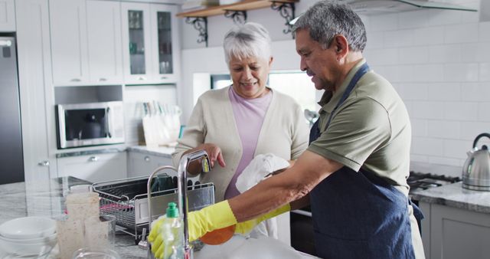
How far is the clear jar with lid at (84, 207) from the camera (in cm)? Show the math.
Edges: (65, 203), (99, 203)
Actual size: about 11.6 cm
Size in the image = 99 - 65 = 34 px
Focal length: about 560 px
Distance from the camera = focal length * actual size / size in the image = 560 * 11.6 / 34 = 191.1 cm
